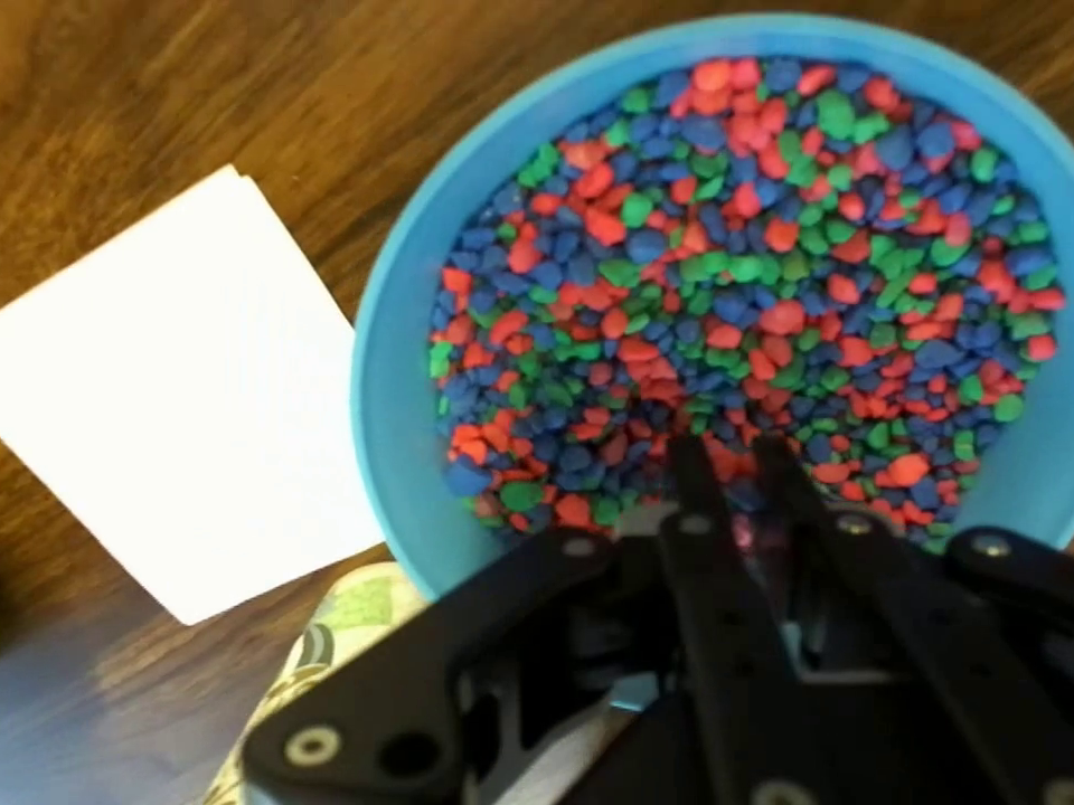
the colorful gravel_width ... 0.089 metres.
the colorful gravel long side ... 0.141 metres.
